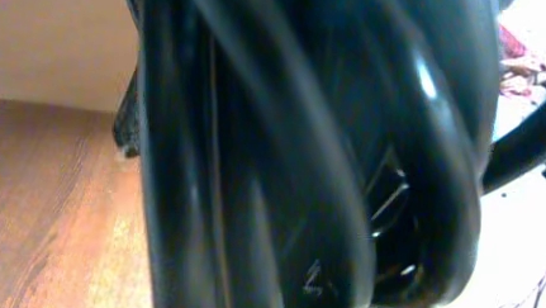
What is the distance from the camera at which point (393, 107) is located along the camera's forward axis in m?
0.069

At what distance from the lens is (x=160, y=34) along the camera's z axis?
6.4cm

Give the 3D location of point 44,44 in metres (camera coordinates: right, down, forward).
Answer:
(-0.449, -0.215, 0.789)

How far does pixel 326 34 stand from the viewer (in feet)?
0.223

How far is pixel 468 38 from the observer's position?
0.225 feet

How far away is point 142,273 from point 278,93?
1.815ft

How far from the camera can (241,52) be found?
0.063 meters

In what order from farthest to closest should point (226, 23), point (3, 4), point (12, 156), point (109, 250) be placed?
point (3, 4), point (12, 156), point (109, 250), point (226, 23)

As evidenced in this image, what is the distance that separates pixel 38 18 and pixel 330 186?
0.870 meters

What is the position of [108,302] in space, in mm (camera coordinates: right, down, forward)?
(-208, 187, 508)

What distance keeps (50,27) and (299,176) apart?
864mm

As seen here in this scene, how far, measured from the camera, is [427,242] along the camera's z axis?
0.259ft

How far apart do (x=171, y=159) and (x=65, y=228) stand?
0.606m

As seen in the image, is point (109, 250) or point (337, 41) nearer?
point (337, 41)

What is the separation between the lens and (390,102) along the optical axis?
69 mm

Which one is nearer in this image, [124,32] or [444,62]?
[444,62]

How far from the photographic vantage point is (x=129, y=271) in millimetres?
554

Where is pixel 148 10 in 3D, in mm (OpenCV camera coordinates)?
(-20, -23, 65)

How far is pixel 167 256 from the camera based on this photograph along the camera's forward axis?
0.066 metres

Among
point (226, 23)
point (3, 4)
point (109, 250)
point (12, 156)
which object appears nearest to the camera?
point (226, 23)

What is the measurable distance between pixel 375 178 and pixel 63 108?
0.905m

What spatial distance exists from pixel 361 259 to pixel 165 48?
0.163 feet

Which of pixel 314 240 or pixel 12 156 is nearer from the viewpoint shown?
pixel 314 240
